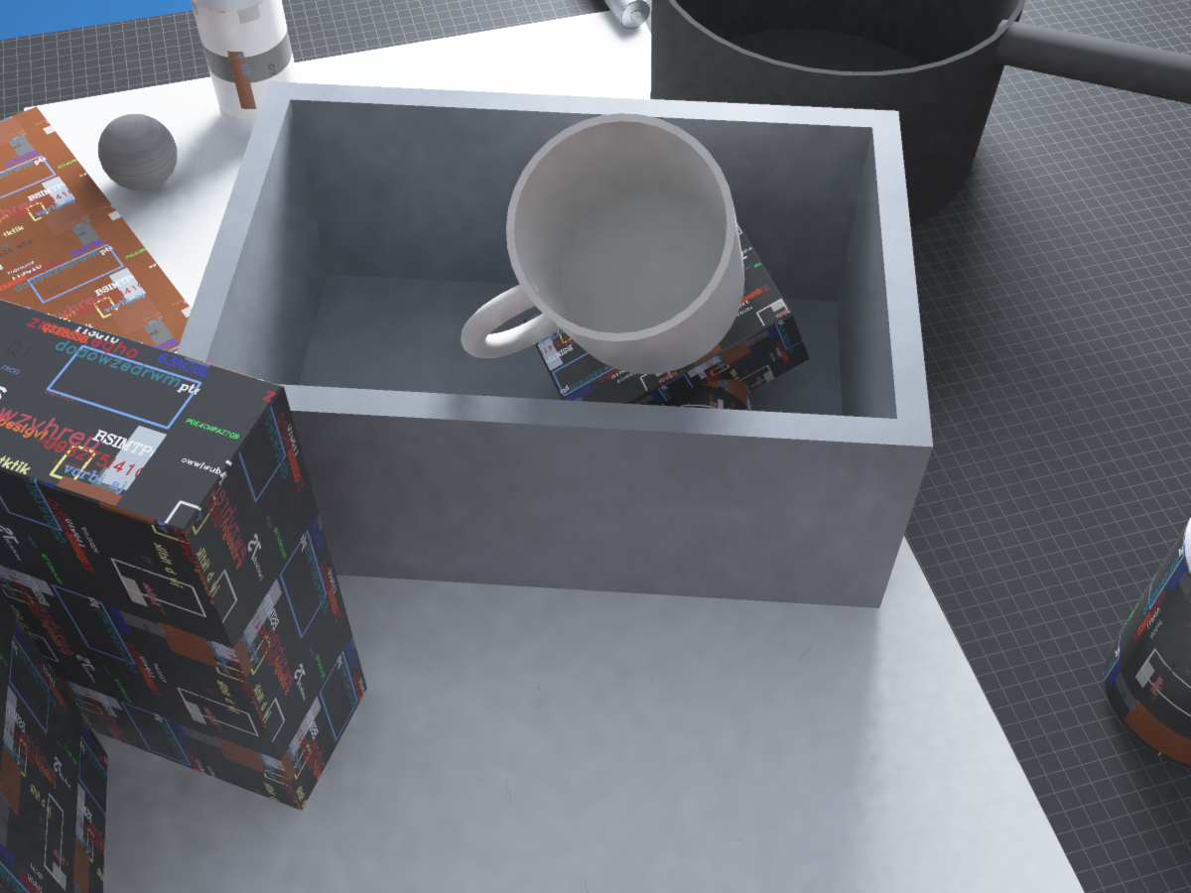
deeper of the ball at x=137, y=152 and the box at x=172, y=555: the ball
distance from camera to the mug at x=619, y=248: 608 millimeters
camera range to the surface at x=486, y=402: 532 millimeters
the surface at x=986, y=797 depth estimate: 560 millimeters
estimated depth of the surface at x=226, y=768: 548 millimeters
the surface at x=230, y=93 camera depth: 784 millimeters
